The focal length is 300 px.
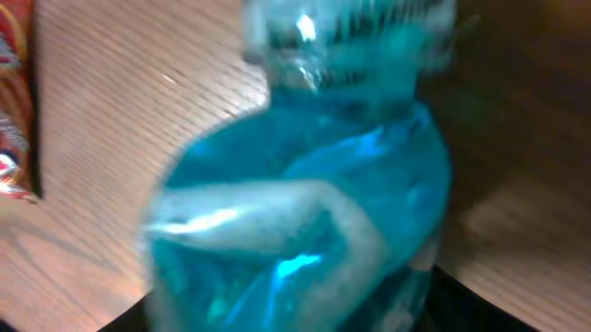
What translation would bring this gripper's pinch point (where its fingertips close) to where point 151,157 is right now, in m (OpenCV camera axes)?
(-0.060, -0.038, 0.034)

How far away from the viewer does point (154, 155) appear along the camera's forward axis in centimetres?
12.8

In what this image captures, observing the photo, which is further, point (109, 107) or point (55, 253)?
point (55, 253)

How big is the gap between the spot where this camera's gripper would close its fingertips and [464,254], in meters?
0.056

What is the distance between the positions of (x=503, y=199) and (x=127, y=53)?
0.135m

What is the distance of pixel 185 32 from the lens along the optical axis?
0.099 m

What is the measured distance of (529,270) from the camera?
0.091m

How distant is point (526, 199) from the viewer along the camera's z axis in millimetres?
83

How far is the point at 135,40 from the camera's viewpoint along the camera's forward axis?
107 mm

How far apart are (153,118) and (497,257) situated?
5.17 inches

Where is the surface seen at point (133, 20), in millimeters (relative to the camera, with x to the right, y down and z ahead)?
(-56, -51, 104)

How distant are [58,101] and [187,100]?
0.073 metres

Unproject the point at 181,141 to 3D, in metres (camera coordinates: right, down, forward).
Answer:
(-0.044, -0.009, 0.119)

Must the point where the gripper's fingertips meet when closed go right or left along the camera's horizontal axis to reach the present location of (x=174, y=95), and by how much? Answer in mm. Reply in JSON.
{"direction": "left", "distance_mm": 44}

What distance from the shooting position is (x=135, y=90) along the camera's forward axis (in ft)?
0.383

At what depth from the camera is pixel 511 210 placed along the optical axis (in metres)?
0.085

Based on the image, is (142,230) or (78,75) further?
(142,230)

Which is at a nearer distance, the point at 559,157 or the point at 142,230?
the point at 559,157

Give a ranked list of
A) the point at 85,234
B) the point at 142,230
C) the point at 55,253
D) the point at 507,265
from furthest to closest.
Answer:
1. the point at 55,253
2. the point at 85,234
3. the point at 142,230
4. the point at 507,265

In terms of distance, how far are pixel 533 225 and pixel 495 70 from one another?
0.152ft

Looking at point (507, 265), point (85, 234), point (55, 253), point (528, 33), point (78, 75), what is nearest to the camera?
point (528, 33)

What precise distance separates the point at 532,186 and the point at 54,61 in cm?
17.9

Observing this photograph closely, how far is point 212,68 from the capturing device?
0.331ft

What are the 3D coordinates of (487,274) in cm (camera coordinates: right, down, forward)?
(6.3, 3.5, 9.6)

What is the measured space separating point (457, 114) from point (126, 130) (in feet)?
0.408

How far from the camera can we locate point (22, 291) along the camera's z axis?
245mm

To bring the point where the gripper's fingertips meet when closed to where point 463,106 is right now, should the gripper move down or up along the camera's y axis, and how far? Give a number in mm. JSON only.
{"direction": "up", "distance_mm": 50}
